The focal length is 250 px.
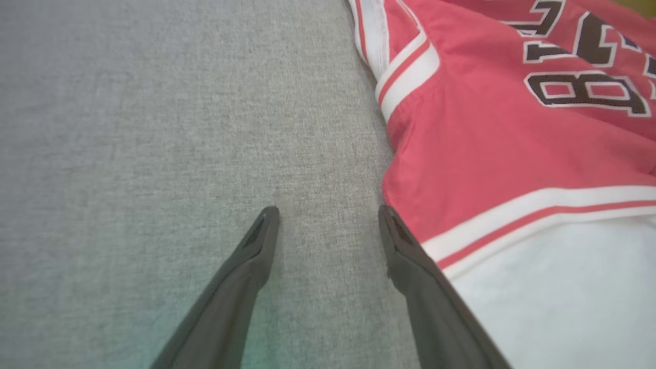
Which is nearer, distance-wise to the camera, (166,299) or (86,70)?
(166,299)

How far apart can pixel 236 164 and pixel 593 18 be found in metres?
0.255

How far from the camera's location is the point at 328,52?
0.154 m

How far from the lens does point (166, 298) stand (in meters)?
0.096

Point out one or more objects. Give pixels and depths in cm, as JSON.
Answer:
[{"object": "jersey", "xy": [512, 154], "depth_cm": 12.5}]

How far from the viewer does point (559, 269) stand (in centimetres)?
11.3

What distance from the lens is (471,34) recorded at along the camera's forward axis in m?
0.148

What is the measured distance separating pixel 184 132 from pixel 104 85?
51 millimetres

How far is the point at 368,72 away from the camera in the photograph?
15.3cm

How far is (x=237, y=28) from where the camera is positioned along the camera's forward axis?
5.86 inches

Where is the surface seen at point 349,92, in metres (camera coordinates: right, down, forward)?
(0.012, -0.060, 0.145)

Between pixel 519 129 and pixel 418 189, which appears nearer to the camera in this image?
pixel 418 189

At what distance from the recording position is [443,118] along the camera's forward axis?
126 mm

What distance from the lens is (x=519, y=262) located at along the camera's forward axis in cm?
10.8

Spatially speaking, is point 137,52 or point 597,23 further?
point 597,23

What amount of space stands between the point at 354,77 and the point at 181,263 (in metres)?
0.134

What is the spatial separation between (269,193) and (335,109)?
61 mm

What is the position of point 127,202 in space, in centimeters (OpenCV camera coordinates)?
(-8.6, 0.3, 10.5)
